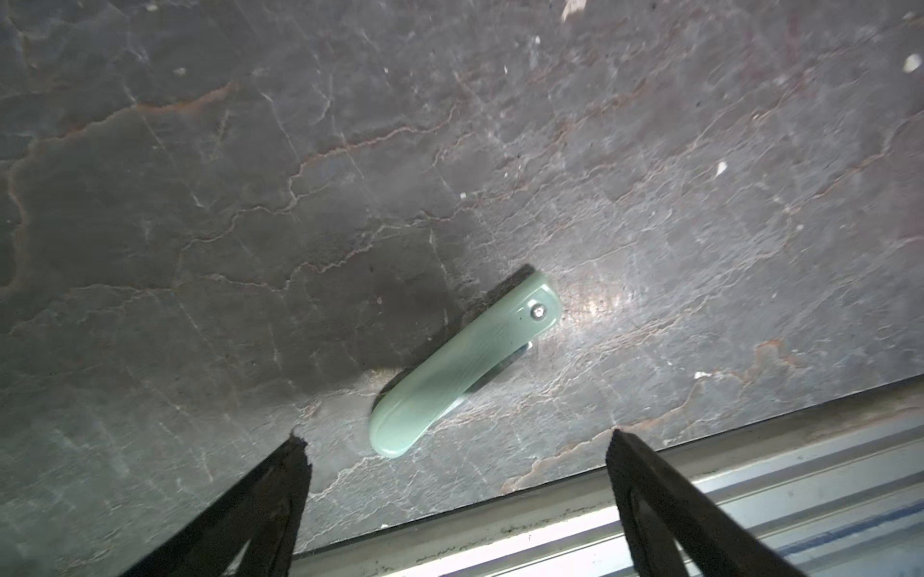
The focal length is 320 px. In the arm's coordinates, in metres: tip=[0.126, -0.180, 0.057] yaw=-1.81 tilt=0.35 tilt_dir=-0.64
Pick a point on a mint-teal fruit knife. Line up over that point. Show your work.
Mint-teal fruit knife: at (498, 335)
Where the gripper would land: (447, 389)
Offset right in the picture ≈ 0.021 m
Offset up in the picture ≈ 0.022 m
Picture right, in the arm's axes = (cos(yaw), sin(yaw)) = (cos(-1.81), sin(-1.81)) = (-0.237, -0.972)
Picture up, in the arm's axes = (-sin(yaw), cos(yaw)) = (0.972, -0.237)
Move = offset right × picture right + offset up × picture up = 0.021 × (-0.237, -0.972) + 0.022 × (0.972, -0.237) = (0.016, -0.026) m
New position = tip + move = (0.126, -0.180) + (0.016, -0.026) = (0.142, -0.206) m
Distance to move = √(0.016² + (-0.026)²) = 0.031 m
Lined up already (within 0.02 m)? 0.031 ≥ 0.02, so no
